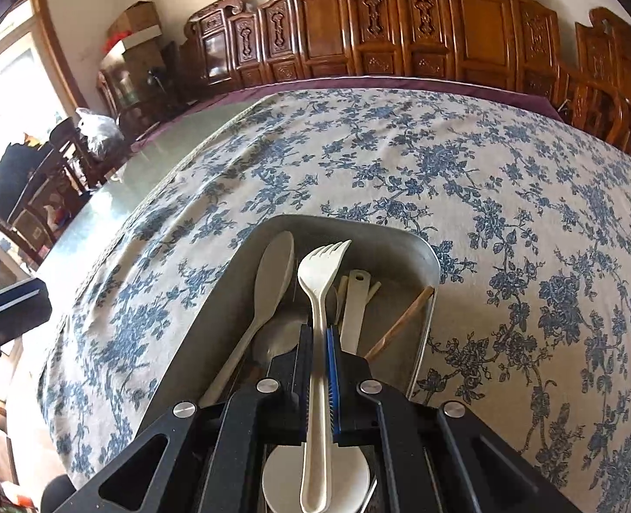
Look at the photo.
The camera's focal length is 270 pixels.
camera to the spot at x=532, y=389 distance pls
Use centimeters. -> 11.4 cm.
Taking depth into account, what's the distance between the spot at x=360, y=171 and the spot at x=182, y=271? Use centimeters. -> 21.8 cm.
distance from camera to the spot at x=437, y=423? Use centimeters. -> 6.2 cm.
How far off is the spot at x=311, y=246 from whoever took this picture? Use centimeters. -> 18.7 cm.
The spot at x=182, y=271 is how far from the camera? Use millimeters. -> 249 mm.
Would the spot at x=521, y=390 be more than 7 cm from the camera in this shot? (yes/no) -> Yes.
